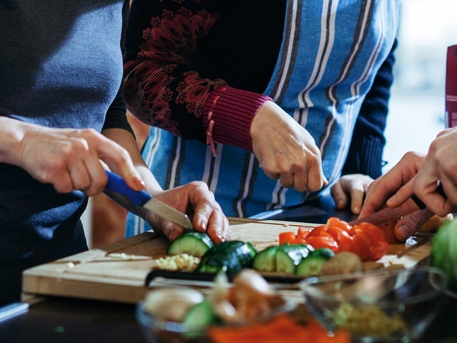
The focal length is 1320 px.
Between the glass bowl located at 378,305 and pixel 278,27, the greater distance from the camera belongs to pixel 278,27.
Between pixel 248,64 and pixel 78,70, the greater distance from the camera belongs to pixel 248,64.
The 3D distance between pixel 278,27 and the glass bowl located at 378,305 comes to 1.05 m.
From the look of it, pixel 73,17 is 1.82 m from the camera.
Straight-line distance, pixel 248,64 to pixel 73,17: 0.54 m.
